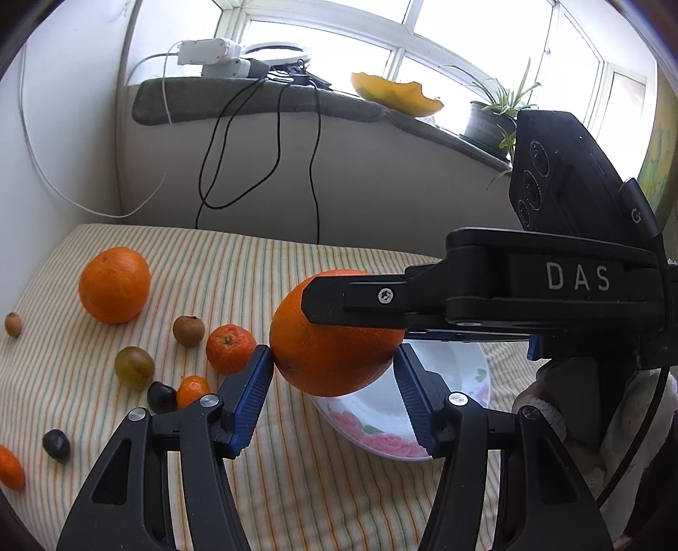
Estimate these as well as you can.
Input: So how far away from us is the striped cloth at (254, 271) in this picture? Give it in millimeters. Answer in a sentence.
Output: From the look of it, the striped cloth at (254, 271) is 272 millimeters from the camera.
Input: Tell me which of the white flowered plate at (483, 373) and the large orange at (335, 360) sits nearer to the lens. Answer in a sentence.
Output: Weighing the white flowered plate at (483, 373) against the large orange at (335, 360) for camera distance, the nearer is the large orange.
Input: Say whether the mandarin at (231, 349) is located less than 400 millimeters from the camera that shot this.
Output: Yep.
